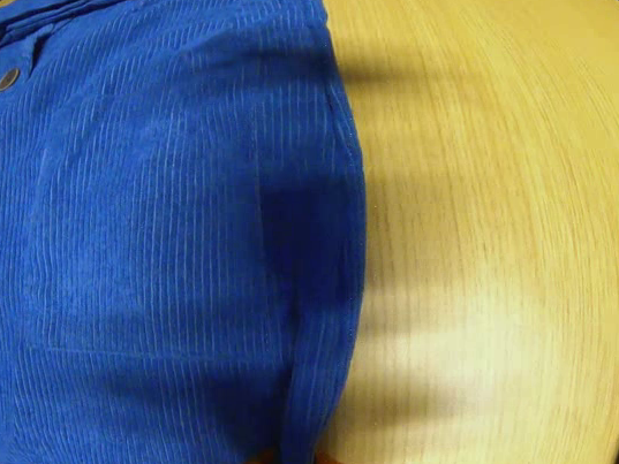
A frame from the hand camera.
How far back from the lens is pixel (543, 457)? Answer: 10.6 cm
Guess how far pixel (1, 255) is from the lens. Answer: 13.7 cm
What's the distance to pixel (25, 318) from the camera position? Answer: 12.8 cm
Tell me the distance from the viewpoint to pixel (306, 241). Answer: 13.0 cm
I'd like to know the distance between pixel (25, 318) and pixel (1, 255). Answer: 4.2 cm
Guess how far pixel (316, 215) is from the lens. Answer: 13.2 cm
